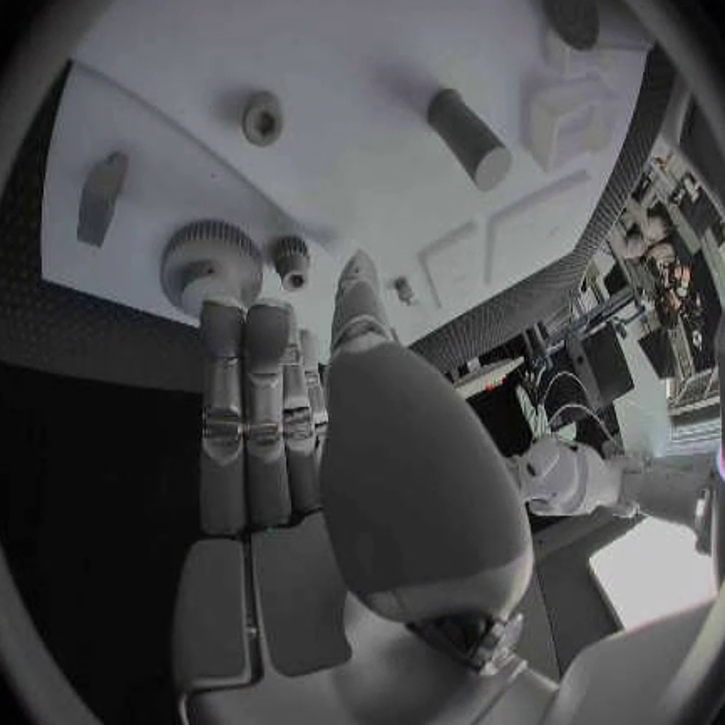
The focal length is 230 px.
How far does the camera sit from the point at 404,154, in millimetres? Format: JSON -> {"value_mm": 89}
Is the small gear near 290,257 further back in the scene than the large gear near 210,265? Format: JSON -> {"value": true}
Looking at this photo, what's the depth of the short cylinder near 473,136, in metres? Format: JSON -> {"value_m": 0.058}
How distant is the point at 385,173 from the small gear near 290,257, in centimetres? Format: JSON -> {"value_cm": 6.2}
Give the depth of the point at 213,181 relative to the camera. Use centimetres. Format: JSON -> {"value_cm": 7.6}
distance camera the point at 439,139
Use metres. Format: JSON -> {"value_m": 0.084}
